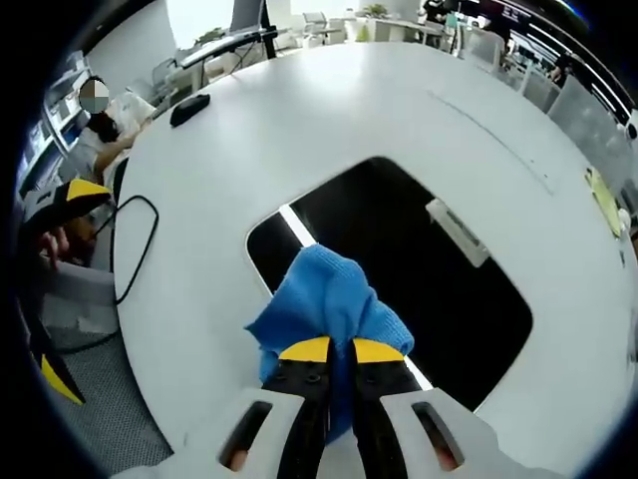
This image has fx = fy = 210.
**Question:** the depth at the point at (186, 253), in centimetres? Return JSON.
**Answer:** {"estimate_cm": 16.6}

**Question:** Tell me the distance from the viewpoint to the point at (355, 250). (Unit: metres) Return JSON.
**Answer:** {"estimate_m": 0.153}

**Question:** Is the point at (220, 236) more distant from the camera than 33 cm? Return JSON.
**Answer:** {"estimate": false}

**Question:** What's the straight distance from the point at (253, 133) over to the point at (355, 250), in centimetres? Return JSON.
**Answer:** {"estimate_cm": 21.2}

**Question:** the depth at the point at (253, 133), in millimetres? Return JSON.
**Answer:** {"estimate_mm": 238}

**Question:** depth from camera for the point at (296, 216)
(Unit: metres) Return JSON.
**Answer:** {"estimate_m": 0.170}

